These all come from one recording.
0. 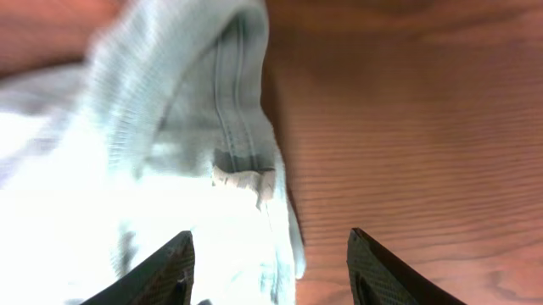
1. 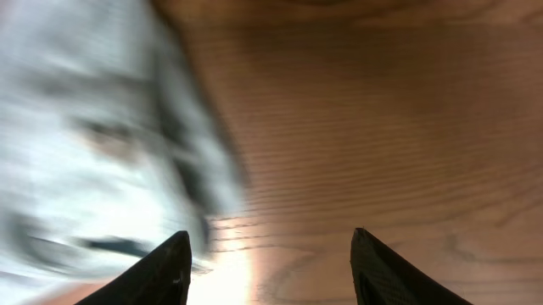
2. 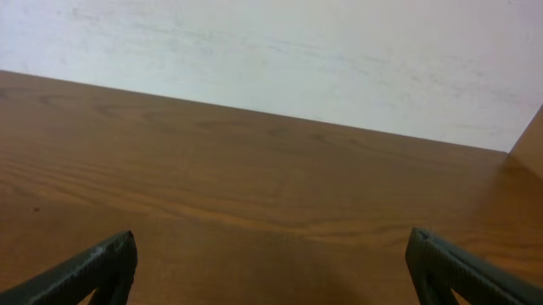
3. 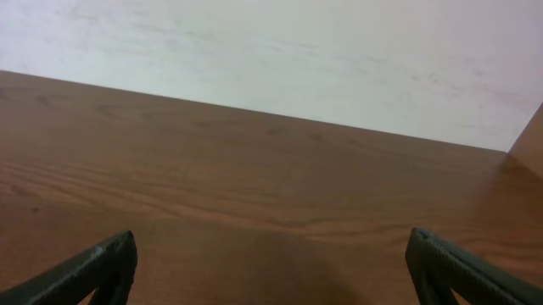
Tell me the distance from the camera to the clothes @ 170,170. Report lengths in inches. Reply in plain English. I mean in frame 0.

Along the camera's viewing axis, the clothes @ 170,170 are 6 in out.

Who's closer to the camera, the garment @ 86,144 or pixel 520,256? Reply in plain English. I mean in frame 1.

Of the garment @ 86,144 and pixel 520,256, the shallower in depth is the garment @ 86,144.

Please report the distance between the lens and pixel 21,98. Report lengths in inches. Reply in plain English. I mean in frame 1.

Pixel 21,98 sits 7 in from the camera.

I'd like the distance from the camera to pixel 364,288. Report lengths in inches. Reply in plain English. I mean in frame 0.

Pixel 364,288 has a depth from the camera of 3 in.

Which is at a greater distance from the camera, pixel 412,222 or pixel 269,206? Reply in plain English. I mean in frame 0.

Between pixel 269,206 and pixel 412,222, the one that lies farther from the camera is pixel 412,222.

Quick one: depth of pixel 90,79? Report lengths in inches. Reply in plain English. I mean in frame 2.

Pixel 90,79 sits 23 in from the camera.

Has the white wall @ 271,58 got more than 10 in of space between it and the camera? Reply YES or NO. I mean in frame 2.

YES

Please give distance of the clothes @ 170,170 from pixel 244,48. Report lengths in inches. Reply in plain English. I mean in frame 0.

The straight-line distance between the clothes @ 170,170 and pixel 244,48 is 3 in.

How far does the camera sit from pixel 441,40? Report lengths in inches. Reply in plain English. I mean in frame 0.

Seen from the camera, pixel 441,40 lies at a depth of 7 in.

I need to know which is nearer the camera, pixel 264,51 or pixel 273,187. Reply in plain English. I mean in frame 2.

When pixel 264,51 and pixel 273,187 are compared by distance to the camera, the closer is pixel 273,187.

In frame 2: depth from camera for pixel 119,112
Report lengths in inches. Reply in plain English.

Measured from the camera, pixel 119,112 is 20 in away.

